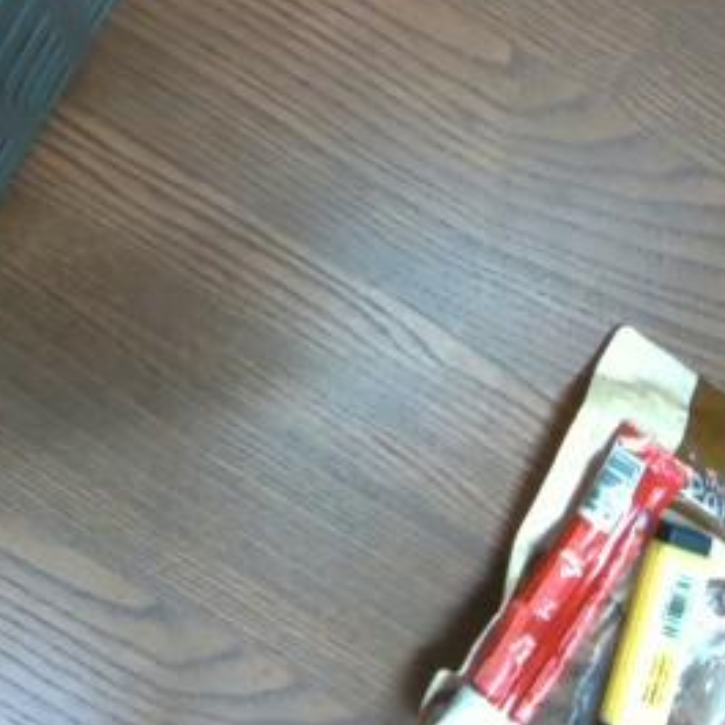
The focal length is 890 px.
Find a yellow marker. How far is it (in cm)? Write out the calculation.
Position in the image: (655, 649)
Edges: (626, 620), (691, 642)
Span in the image = √((691 − 626)² + (642 − 620)²) = 69 px
Physical span ≈ 2.9 cm
Distance from the camera = focal length × physical span / span in the image = 890 × 2.9 / 69 = 37.4 cm
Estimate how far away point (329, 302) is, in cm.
38.8
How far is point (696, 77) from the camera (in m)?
0.402
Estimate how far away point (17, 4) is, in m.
0.226
